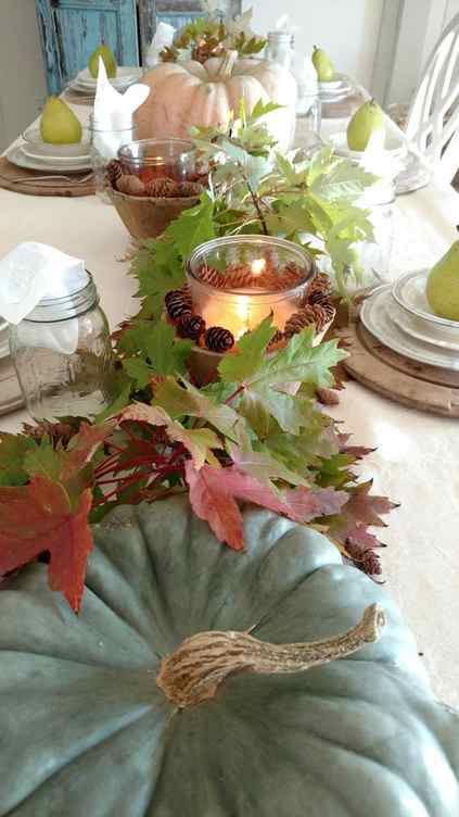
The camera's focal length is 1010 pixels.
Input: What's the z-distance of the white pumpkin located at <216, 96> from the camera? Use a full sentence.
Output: The camera is separated from the white pumpkin located at <216, 96> by 7.2 ft.
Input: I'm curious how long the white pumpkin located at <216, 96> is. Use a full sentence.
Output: The true length of the white pumpkin located at <216, 96>, not its pixel size, is 1.1 ft.
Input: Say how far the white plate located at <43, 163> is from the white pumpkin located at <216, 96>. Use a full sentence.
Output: The distance separating the white plate located at <43, 163> and the white pumpkin located at <216, 96> is roughly 1.5 ft.
